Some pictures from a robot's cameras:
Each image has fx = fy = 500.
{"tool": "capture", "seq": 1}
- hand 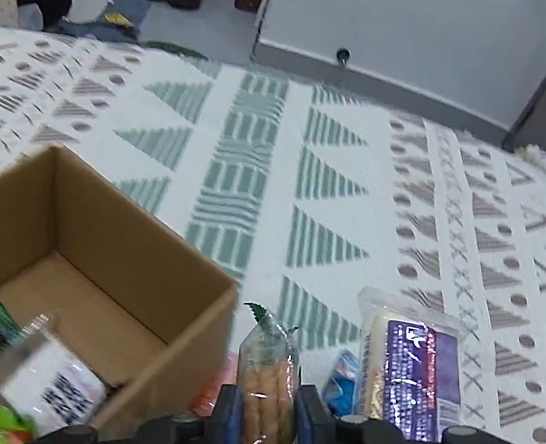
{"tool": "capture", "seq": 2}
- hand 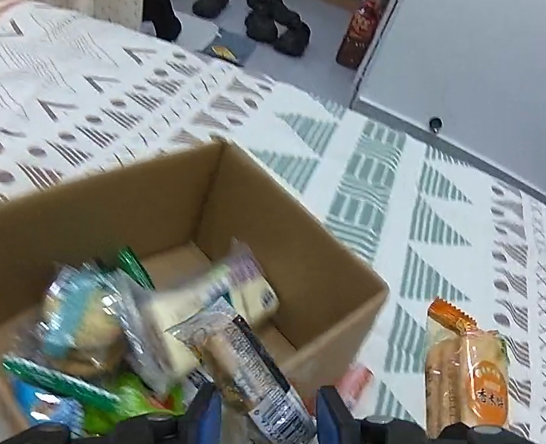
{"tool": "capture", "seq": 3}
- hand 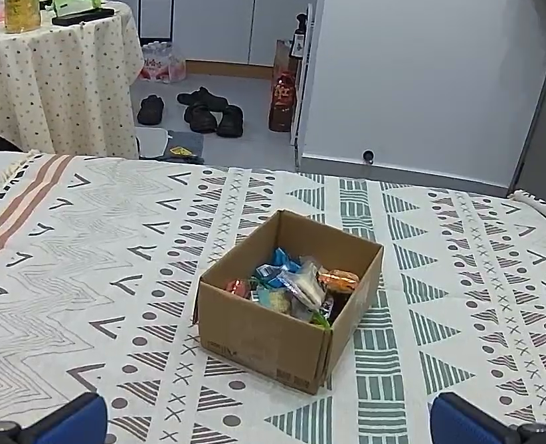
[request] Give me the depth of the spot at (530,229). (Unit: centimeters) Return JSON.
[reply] {"value_cm": 84.4}
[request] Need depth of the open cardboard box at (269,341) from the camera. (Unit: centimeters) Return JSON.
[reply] {"value_cm": 48.7}
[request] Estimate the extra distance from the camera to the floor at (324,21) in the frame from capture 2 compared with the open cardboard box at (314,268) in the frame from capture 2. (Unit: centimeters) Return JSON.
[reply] {"value_cm": 189.2}
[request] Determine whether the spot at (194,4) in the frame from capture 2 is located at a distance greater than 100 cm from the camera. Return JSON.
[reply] {"value": true}
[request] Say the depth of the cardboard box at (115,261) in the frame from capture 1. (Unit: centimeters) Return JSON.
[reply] {"value_cm": 29.1}
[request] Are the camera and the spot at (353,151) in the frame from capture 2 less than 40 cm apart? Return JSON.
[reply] {"value": false}
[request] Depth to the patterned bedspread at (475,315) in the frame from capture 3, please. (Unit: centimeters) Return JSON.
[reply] {"value_cm": 65.0}
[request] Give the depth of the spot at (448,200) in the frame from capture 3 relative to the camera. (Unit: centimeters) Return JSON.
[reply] {"value_cm": 92.1}
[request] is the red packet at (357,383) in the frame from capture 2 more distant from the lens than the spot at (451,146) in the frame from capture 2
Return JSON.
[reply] {"value": false}
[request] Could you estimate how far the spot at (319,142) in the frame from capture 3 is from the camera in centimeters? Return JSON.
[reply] {"value_cm": 192.6}
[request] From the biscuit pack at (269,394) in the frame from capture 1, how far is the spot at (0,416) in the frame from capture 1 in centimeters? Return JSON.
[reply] {"value_cm": 17.7}
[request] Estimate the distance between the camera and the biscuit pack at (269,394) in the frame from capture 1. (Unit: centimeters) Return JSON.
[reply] {"value_cm": 13.6}
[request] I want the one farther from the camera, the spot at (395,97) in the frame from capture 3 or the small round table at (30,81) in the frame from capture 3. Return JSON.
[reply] {"value": "spot at (395,97) in the frame from capture 3"}
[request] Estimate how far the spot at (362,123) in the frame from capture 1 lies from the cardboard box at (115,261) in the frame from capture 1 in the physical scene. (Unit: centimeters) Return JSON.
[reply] {"value_cm": 35.1}
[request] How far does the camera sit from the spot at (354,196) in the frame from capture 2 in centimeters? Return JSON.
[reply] {"value_cm": 48.7}
